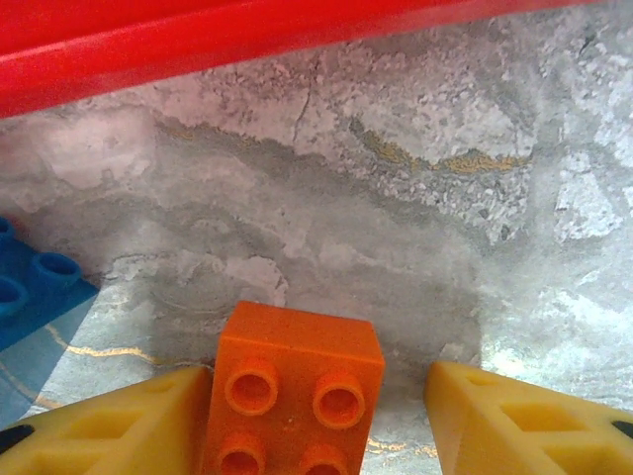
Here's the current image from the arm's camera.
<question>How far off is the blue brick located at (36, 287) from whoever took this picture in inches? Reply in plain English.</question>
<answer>I'd say 3.0 inches.</answer>
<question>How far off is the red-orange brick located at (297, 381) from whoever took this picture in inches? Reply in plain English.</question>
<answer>2.8 inches.</answer>
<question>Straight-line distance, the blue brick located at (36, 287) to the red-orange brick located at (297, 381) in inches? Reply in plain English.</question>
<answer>They're about 2.2 inches apart.</answer>
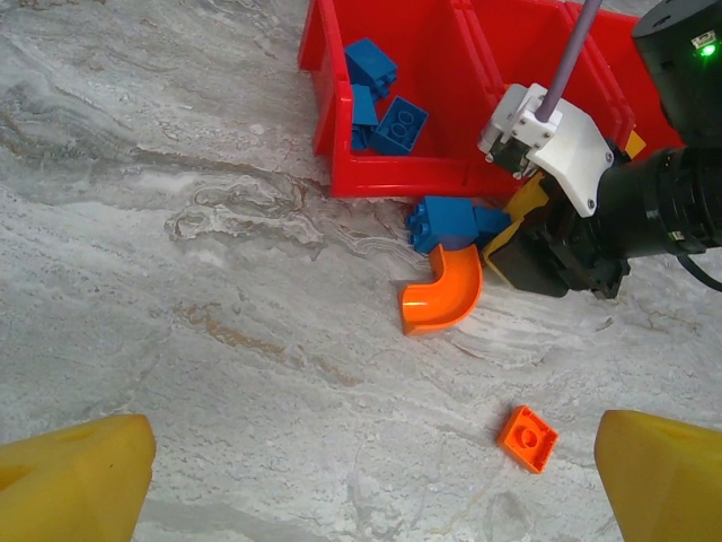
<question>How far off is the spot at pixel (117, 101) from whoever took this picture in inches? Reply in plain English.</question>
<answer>I'd say 12.4 inches.</answer>
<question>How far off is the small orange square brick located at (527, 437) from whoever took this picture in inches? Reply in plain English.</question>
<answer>11.7 inches.</answer>
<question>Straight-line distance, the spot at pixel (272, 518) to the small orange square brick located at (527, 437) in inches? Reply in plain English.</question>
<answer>They're about 6.8 inches apart.</answer>
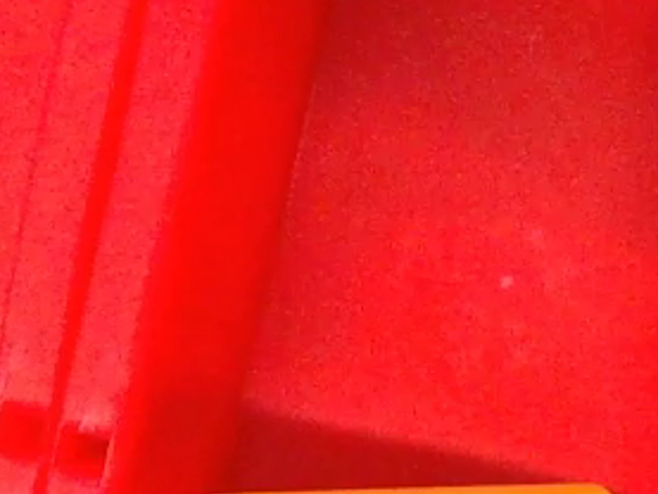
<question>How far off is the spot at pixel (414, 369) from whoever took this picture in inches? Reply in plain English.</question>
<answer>I'd say 7.7 inches.</answer>
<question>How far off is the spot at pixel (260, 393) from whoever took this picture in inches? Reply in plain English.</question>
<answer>7.9 inches.</answer>
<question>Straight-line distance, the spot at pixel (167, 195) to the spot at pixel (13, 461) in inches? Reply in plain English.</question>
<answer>They're about 1.7 inches apart.</answer>
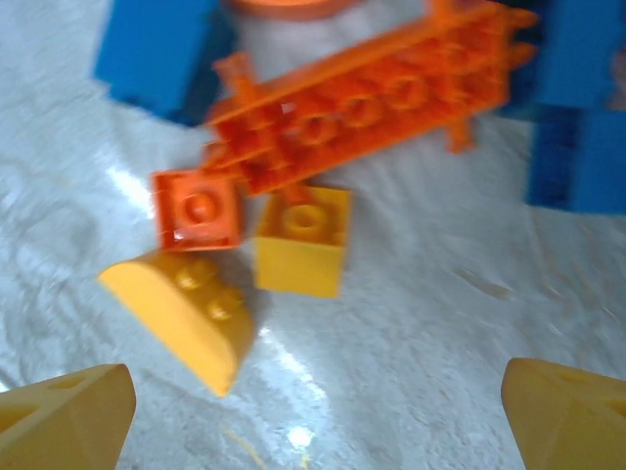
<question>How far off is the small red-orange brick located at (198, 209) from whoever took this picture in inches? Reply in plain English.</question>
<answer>I'd say 6.0 inches.</answer>
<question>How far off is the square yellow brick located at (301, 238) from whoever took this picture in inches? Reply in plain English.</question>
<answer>5.2 inches.</answer>
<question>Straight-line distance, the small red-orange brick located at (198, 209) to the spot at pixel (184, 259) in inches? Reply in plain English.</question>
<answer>They're about 0.8 inches apart.</answer>
